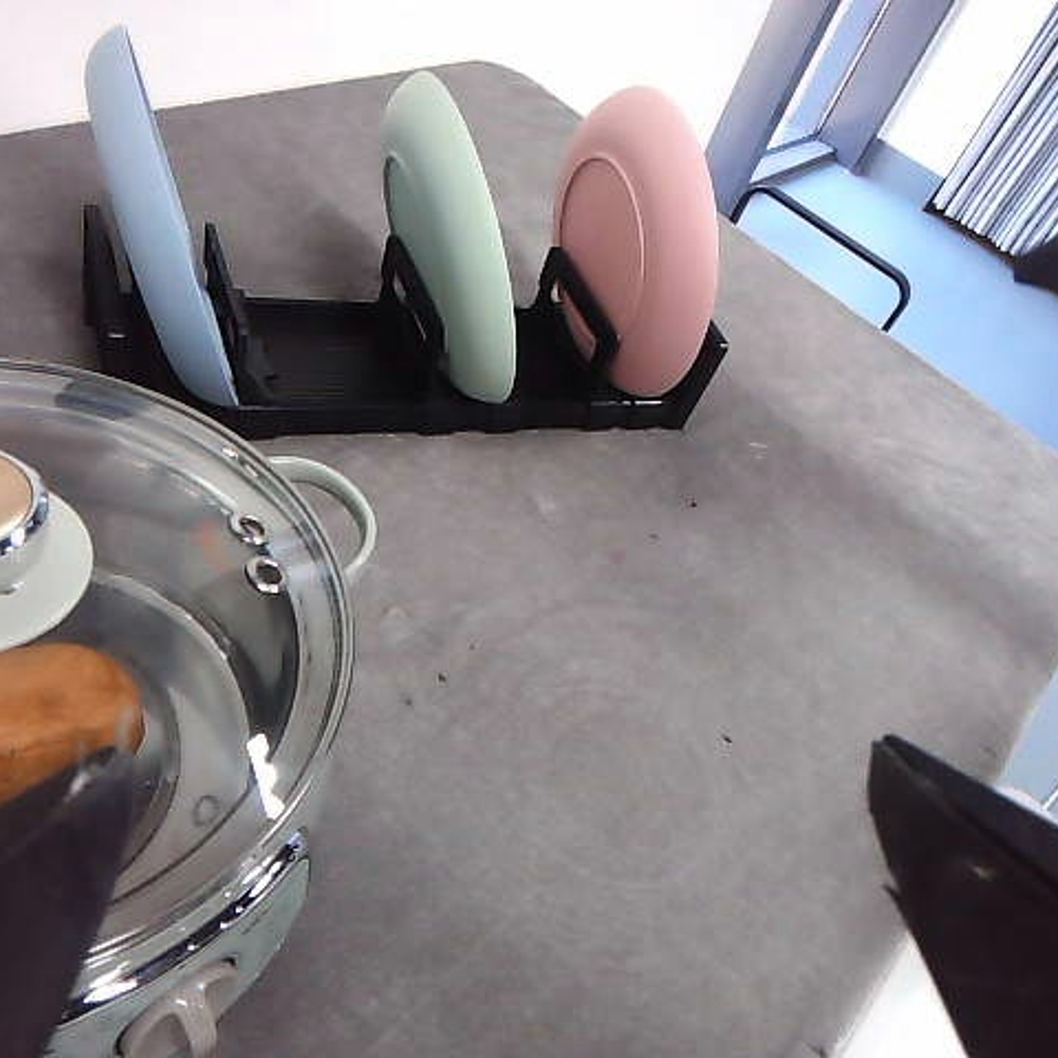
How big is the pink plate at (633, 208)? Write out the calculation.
Real size ≈ 17.4 cm
Edges: (594, 111), (694, 359)
Size in pixels = √((694 - 594)² + (359 - 111)²) = 267 px
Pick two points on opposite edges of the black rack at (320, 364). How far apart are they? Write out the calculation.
Real size ≈ 11.6 cm
Edges: (392, 430), (407, 254)
Size in pixels = √((407 - 392)² + (430 - 254)²) = 177 px
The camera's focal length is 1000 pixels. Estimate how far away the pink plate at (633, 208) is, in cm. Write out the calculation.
Distance from the camera = focal length · real size / size in pixels = 1000 · 17.4 / 267 = 65.2 cm
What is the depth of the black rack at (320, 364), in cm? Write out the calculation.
Distance from the camera = focal length · real size / size in pixels = 1000 · 11.6 / 177 = 65.5 cm
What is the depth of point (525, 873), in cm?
47.7
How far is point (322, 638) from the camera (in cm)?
36.7
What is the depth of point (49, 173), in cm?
74.2
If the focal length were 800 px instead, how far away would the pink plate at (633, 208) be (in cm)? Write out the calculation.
Distance from the camera = focal length · real size / size in pixels = 800 · 17.4 / 267 = 52.1 cm
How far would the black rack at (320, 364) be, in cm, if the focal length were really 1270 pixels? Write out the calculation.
Distance from the camera = focal length · real size / size in pixels = 1270 · 11.6 / 177 = 83.2 cm
